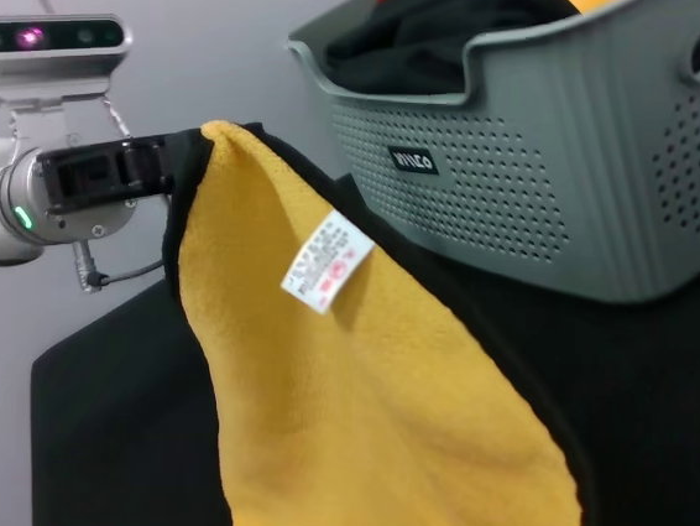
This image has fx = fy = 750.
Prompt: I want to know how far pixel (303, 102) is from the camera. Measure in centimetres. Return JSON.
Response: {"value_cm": 80.2}

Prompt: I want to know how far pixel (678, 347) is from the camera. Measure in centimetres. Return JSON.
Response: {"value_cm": 41.2}

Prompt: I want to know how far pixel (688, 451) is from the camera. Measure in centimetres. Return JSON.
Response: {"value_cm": 35.4}

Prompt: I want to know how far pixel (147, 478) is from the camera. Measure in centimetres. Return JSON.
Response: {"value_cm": 53.8}

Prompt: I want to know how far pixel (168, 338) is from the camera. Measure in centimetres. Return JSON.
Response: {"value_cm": 70.0}

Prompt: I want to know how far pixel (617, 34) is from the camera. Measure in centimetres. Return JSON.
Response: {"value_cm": 36.1}

